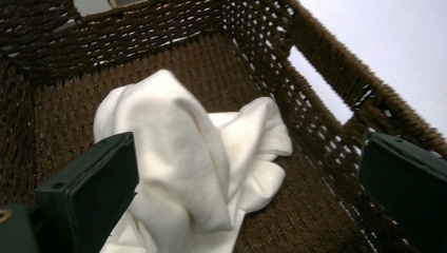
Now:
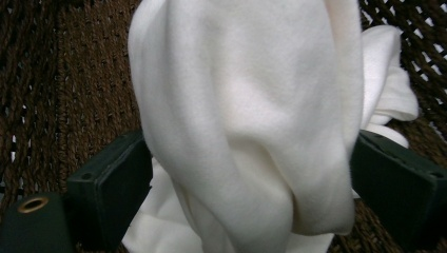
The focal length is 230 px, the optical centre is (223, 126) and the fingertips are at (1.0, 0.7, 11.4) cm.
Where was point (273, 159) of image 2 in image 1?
[169, 189]
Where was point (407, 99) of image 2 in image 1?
[284, 142]
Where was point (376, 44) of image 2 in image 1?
[255, 111]
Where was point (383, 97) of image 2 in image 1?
[269, 142]
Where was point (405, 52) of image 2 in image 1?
[286, 107]
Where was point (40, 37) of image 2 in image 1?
[22, 115]
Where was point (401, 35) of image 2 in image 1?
[274, 101]
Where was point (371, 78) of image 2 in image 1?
[250, 133]
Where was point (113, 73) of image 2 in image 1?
[81, 137]
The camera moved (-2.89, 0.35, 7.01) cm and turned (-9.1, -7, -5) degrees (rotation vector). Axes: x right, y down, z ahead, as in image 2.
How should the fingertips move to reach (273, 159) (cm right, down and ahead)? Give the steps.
Match in image 1: (169, 189)
Lens distortion: small
With the camera's turn undone = (169, 189) rotated by (9.1, 7, 5) degrees = (196, 147)
Disparity in x = 196 - 273 = -77 px
Pixels from centre = 196 - 223 = -27 px
Depth = (focal length · move right - pixels from centre · move ahead) / disparity = (230 · (-2.89) - (-27) · 7.01) / (-77) = (-664.7 - (-189.27)) / (-77) = -475.43 / (-77) = 6.2 cm
Right of the camera = (x - centre x) · depth / focal length = (273 - 223) · 6.2 / 230 = 1.3 cm
Down from the camera = (y - centre y) · depth / focal length = (159 - 126) · 6.2 / 230 = 0.9 cm
From the fingertips = (right, down, depth) - fingertips = (1.3, 0.9, 6.2) - (1.0, 0.7, 11.4) = (0.3, 0.2, -5.2) cm
Between the fingers? maybe
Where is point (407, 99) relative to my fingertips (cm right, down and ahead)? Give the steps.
Match in image 1: (284, 142)
Lens distortion: small
With the camera's turn undone = (284, 142) rotated by (9.1, 7, 5) degrees = (315, 112)
Disparity in x = 315 - 407 = -92 px
Pixels from centre = 315 - 223 = 92 px
Depth = (focal length · move right - pixels from centre · move ahead) / disparity = (230 · (-2.89) - 92 · 7.01) / (-92) = (-664.7 - 644.92) / (-92) = -1309.62 / (-92) = 14.2 cm
Right of the camera = (x - centre x) · depth / focal length = (407 - 223) · 14.2 / 230 = 11.4 cm
Down from the camera = (y - centre y) · depth / focal length = (99 - 126) · 14.2 / 230 = -1.7 cm
From the fingertips = (right, down, depth) - fingertips = (11.4, -1.7, 14.2) - (1.0, 0.7, 11.4) = (10.4, -2.4, 2.8) cm
Between the fingers? no
